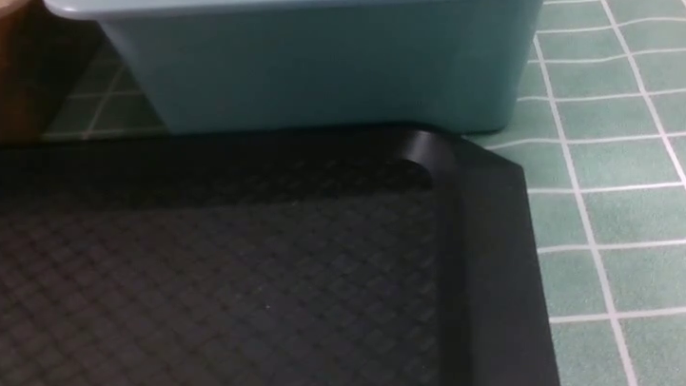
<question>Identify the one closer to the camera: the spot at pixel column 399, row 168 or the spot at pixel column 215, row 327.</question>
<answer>The spot at pixel column 215, row 327</answer>
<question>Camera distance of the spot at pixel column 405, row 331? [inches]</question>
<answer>12.5 inches</answer>
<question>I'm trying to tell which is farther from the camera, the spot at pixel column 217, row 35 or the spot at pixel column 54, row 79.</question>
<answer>The spot at pixel column 54, row 79</answer>
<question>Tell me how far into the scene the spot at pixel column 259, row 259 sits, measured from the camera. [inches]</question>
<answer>14.2 inches</answer>
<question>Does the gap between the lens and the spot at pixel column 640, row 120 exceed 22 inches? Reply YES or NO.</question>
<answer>NO</answer>
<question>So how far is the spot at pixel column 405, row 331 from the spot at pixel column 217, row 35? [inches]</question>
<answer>5.9 inches</answer>
